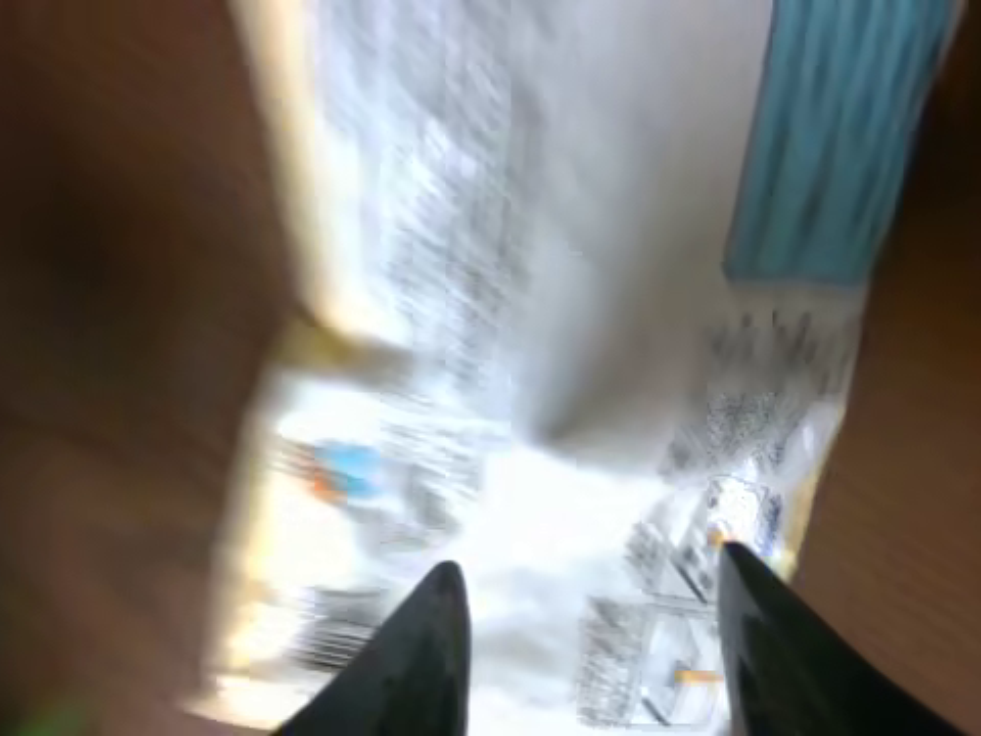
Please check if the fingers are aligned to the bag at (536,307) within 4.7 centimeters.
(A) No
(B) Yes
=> (B)
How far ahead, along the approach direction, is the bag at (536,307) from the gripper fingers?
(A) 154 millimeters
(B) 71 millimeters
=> (B)
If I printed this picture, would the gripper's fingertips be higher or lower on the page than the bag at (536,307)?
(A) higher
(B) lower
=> (B)
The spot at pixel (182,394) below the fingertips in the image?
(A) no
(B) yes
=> (A)
